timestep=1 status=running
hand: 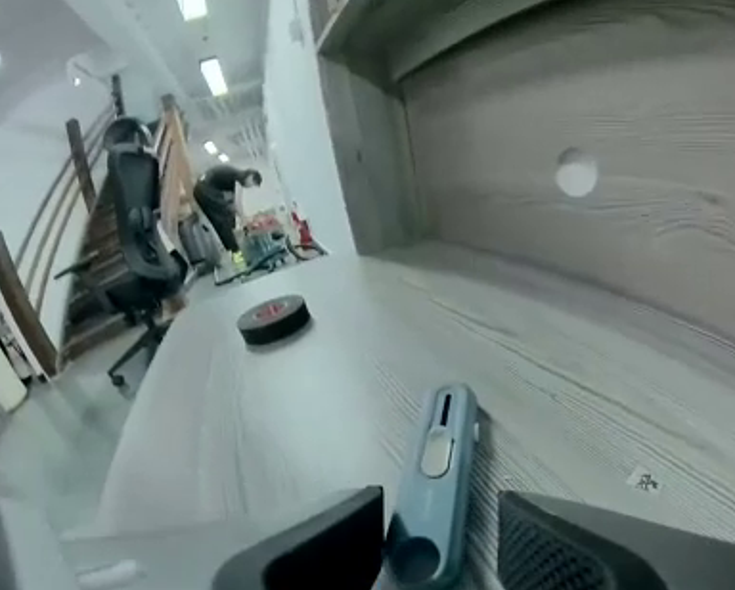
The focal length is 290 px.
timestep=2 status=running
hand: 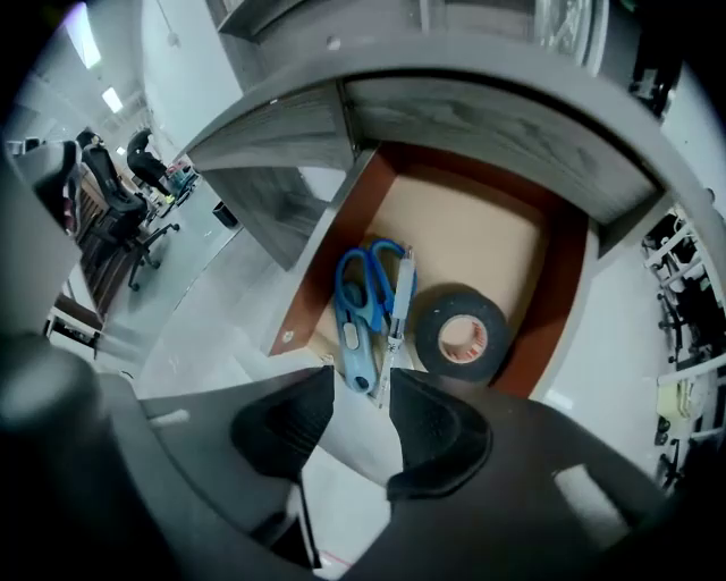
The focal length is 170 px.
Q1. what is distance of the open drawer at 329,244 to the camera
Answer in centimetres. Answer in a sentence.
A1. The camera's distance to the open drawer at 329,244 comes out to 13.5 cm.

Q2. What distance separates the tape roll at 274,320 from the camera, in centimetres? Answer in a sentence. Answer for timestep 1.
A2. From where the picture was taken, the tape roll at 274,320 is about 28.7 cm away.

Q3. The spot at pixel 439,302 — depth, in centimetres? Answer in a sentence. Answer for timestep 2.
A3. Seen from the camera, the spot at pixel 439,302 lies at a depth of 13.5 cm.

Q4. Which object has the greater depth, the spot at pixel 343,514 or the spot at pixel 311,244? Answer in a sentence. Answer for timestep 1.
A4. Seen from the camera, of the spot at pixel 343,514 and the spot at pixel 311,244 the further one is the spot at pixel 311,244.

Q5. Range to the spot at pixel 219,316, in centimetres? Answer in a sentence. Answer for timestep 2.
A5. From where the picture was taken, the spot at pixel 219,316 is about 69.9 cm away.

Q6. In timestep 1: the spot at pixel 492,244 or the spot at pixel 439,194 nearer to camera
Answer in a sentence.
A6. The spot at pixel 492,244 and the spot at pixel 439,194 differ in depth, and the closer of them is the spot at pixel 492,244.

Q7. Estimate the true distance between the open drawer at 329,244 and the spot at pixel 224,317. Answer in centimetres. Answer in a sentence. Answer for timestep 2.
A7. The actual distance between the open drawer at 329,244 and the spot at pixel 224,317 is close to 90.5 cm.

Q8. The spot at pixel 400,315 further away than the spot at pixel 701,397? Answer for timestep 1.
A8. yes

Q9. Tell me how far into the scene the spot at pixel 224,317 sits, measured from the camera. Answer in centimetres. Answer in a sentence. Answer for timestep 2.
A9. Along the camera's viewing axis, the spot at pixel 224,317 is 71.5 cm out.

